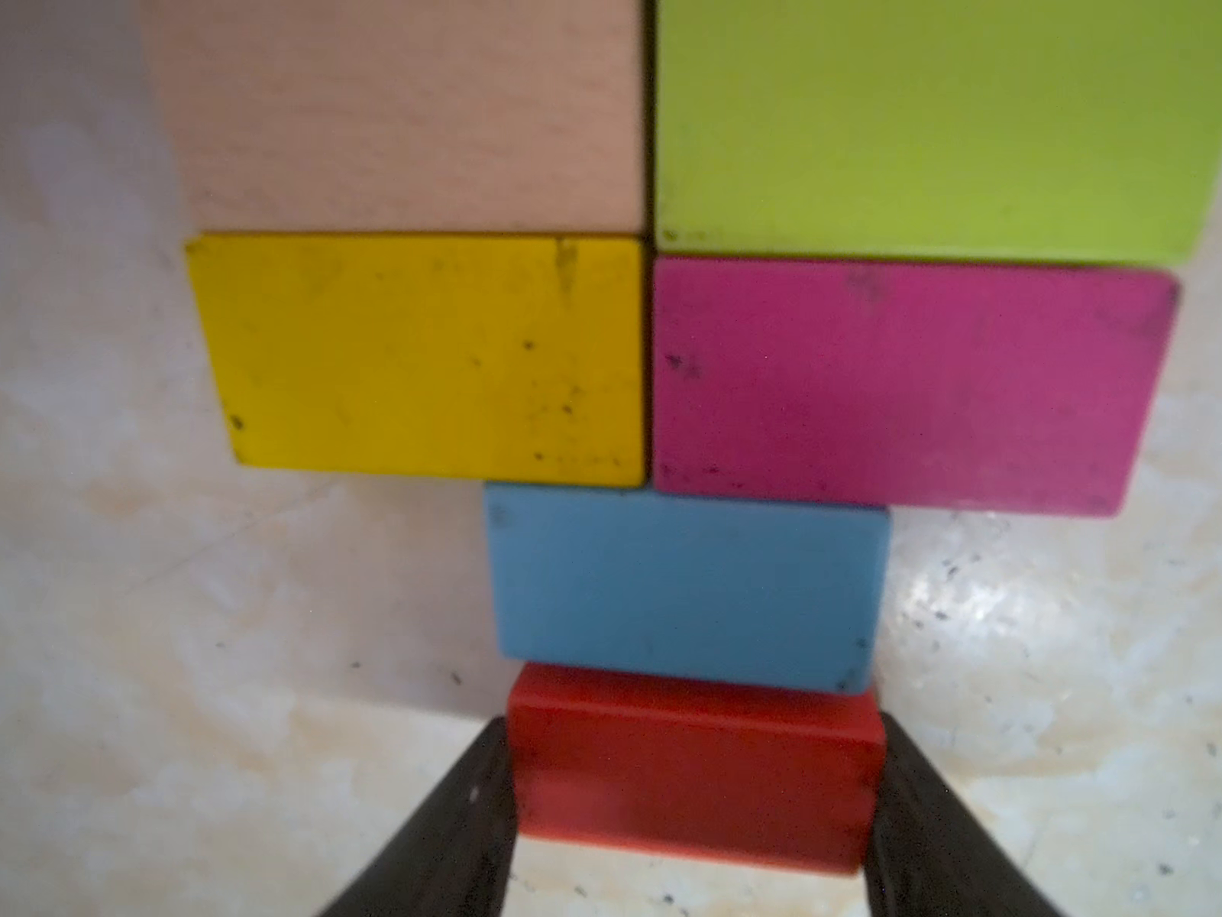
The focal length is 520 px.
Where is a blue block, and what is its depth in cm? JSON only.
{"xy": [639, 581], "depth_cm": 7.6}
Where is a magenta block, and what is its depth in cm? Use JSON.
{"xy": [955, 387], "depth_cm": 6.3}
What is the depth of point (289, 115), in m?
0.061
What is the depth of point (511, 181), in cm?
6.1
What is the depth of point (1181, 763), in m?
0.092
